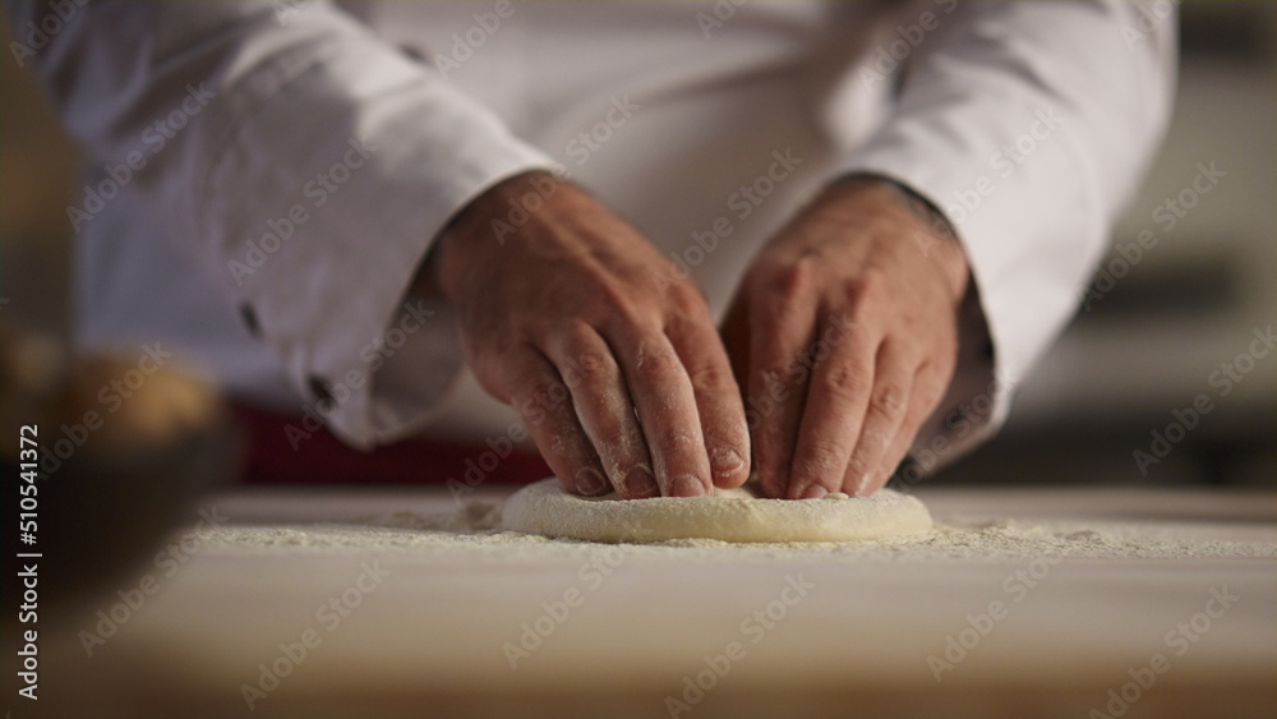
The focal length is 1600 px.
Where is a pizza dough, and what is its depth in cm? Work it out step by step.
Position in the image: (711, 516)
Edges: (505, 512), (930, 520)
Apparent span = √((930 − 505)² + (520 − 512)²) = 425 px
Physical span ≈ 20.0 cm
Depth = focal length × physical span ÷ apparent span = 1600 × 20.0 ÷ 425 = 75.3 cm
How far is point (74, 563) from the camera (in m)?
0.570
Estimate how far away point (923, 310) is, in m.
0.893
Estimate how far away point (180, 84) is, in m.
0.974
